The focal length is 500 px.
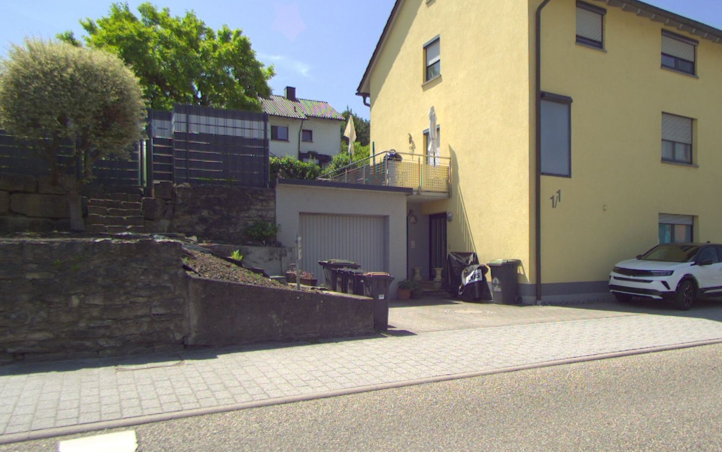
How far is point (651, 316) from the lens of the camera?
383 inches

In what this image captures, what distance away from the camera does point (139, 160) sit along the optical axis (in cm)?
1218

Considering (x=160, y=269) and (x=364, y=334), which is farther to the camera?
(x=364, y=334)

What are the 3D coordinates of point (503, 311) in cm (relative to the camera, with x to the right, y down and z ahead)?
(301, 173, 1039)

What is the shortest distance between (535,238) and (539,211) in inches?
27.3

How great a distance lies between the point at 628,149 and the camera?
45.6ft

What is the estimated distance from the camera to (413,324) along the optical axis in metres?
8.62

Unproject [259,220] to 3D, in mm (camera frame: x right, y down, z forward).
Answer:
(-2346, -122, 11809)

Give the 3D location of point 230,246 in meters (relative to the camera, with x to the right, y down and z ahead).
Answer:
(-2.74, 0.43, 10.72)

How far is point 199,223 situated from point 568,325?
25.8ft

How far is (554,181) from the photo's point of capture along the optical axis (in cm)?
1262

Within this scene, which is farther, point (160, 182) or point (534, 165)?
point (534, 165)

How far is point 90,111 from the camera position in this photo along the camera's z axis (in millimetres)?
8527

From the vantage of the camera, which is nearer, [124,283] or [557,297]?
[124,283]

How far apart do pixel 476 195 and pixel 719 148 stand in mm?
8871

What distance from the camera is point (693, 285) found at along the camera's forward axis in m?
11.5

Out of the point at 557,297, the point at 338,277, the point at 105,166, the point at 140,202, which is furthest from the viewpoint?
the point at 557,297

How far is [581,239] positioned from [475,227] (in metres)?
2.77

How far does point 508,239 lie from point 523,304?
1882 millimetres

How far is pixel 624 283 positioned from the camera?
11.9 metres

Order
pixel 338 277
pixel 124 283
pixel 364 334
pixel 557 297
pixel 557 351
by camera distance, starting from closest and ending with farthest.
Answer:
1. pixel 124 283
2. pixel 557 351
3. pixel 364 334
4. pixel 338 277
5. pixel 557 297

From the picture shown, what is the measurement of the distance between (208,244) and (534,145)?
7917 mm

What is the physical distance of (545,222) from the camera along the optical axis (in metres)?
12.4
